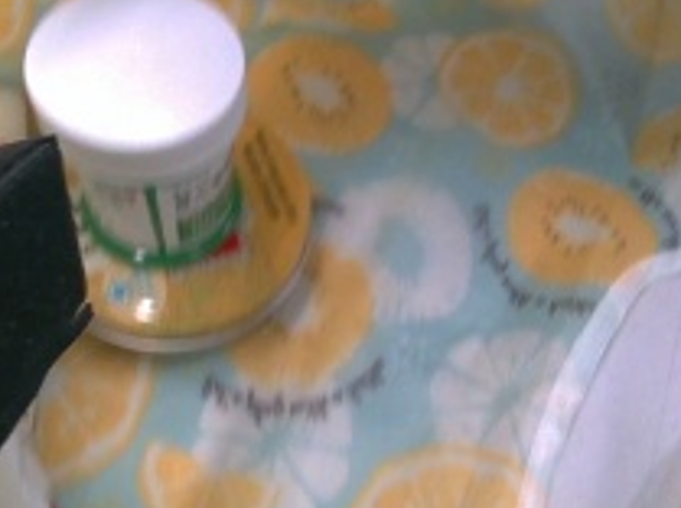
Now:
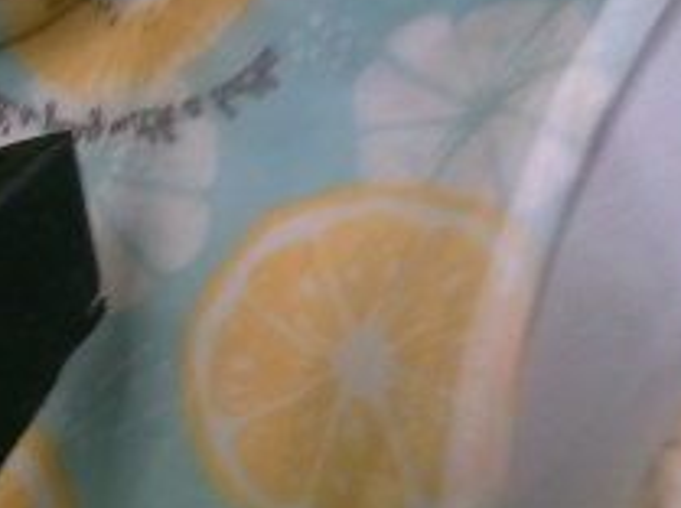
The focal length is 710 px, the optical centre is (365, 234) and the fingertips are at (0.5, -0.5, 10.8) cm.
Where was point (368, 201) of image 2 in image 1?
[442, 456]
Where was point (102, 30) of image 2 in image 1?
[279, 343]
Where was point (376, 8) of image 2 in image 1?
[440, 333]
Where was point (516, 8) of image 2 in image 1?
[522, 335]
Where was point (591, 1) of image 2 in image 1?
[567, 338]
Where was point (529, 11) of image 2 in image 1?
[530, 338]
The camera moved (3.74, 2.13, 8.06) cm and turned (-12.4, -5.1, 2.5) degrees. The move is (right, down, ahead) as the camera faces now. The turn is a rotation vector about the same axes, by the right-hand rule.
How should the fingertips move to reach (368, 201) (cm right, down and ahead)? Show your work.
Match in image 1: (442, 456)
Lens distortion: small
With the camera's turn undone = (442, 456) rotated by (12.4, 5.1, -2.5) degrees = (508, 293)
Shift in x = 508 - 368 = 140 px
Pixels from centre = 508 - 365 = 143 px
Depth = (focal length · move right - pixels from centre · move ahead) / shift = (710 · 3.74 - 143 · 8.06) / 140 = (2655.4 - 1152.58) / 140 = 1502.82 / 140 = 10.7 cm
Right of the camera = (x - centre x) · depth / focal length = (368 - 365) · 10.7 / 710 = 0.0 cm
Down from the camera = (y - centre y) · depth / focal length = (201 - 234) · 10.7 / 710 = -0.5 cm
From the fingertips = (right, down, depth) - fingertips = (0.0, -0.5, 10.7) - (0.5, -0.5, 10.8) = (-0.5, 0.0, -0.1) cm
Between the fingers? yes
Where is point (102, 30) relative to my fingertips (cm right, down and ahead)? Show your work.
Match in image 1: (279, 343)
Lens distortion: small
With the camera's turn undone = (279, 343) rotated by (12.4, 5.1, -2.5) degrees = (345, 190)
Shift in x = 345 - 102 = 243 px
Pixels from centre = 345 - 365 = -20 px
Depth = (focal length · move right - pixels from centre · move ahead) / shift = (710 · 3.74 - (-20) · 8.06) / 243 = (2655.4 - (-161.2)) / 243 = 2816.6 / 243 = 11.6 cm
Right of the camera = (x - centre x) · depth / focal length = (102 - 365) · 11.6 / 710 = -4.3 cm
Down from the camera = (y - centre y) · depth / focal length = (30 - 234) · 11.6 / 710 = -3.3 cm
From the fingertips = (right, down, depth) - fingertips = (-4.3, -3.3, 11.6) - (0.5, -0.5, 10.8) = (-4.8, -2.8, 0.8) cm
Between the fingers? no
